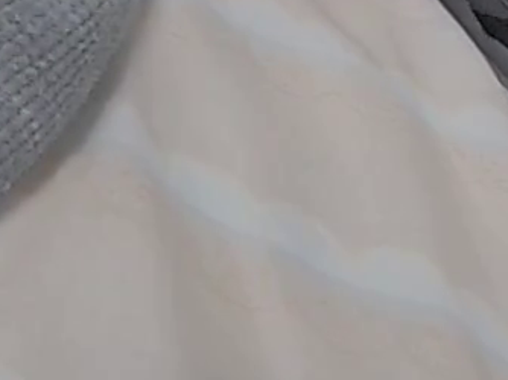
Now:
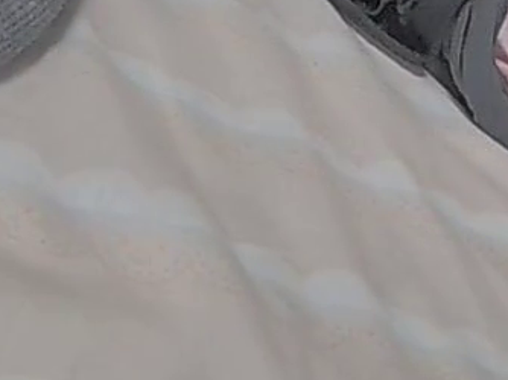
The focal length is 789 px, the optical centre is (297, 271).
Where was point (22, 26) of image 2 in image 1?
[5, 154]
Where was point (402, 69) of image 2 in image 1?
out of view
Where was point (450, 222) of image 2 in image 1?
out of view
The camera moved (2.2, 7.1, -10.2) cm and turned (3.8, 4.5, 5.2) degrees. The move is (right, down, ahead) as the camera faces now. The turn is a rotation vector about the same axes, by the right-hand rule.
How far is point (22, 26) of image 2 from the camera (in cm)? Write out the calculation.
Match in image 1: (5, 154)
Lens distortion: too large to triangulate
Depth: about 24.0 cm
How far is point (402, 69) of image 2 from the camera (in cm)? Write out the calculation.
Match in image 1: out of view, so can't triangulate
Depth: about 38.5 cm
